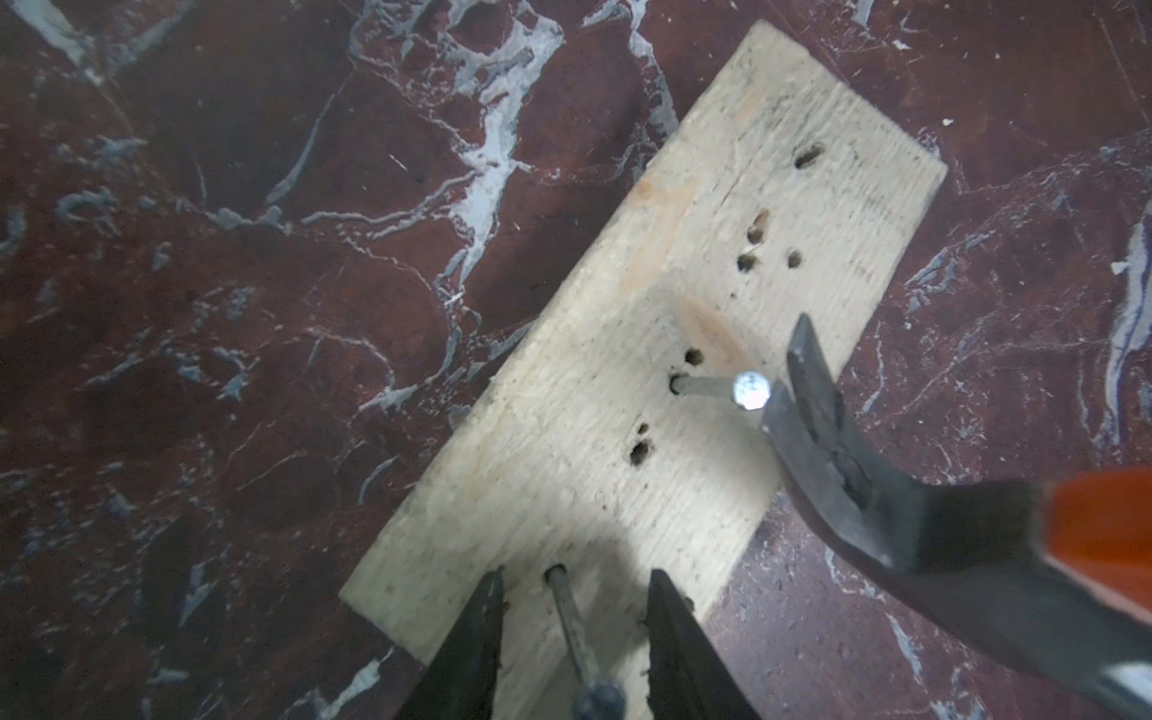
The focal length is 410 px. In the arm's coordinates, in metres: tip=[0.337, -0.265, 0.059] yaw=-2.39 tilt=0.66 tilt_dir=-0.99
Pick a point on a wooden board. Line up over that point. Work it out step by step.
Wooden board: pixel (534, 493)
Where the gripper would land: (575, 586)
Error right in the picture ≈ -0.010 m
Error up in the picture ≈ 0.019 m
Picture right, in the arm's axes = (cos(yaw), sin(yaw)) = (cos(-2.39), sin(-2.39)) = (-0.731, -0.683)
Picture up, in the arm's axes = (-sin(yaw), cos(yaw)) = (0.683, -0.731)
Move = error right × picture right + error up × picture up = -0.010 × (-0.731, -0.683) + 0.019 × (0.683, -0.731) = (0.020, -0.007) m
Goal = tip + move = (0.337, -0.265) + (0.020, -0.007) = (0.357, -0.272) m
Length of the move = √(0.020² + (-0.007)²) = 0.021 m
Lined up before the move (within 0.02 m)? 0.021 ≥ 0.02, so no
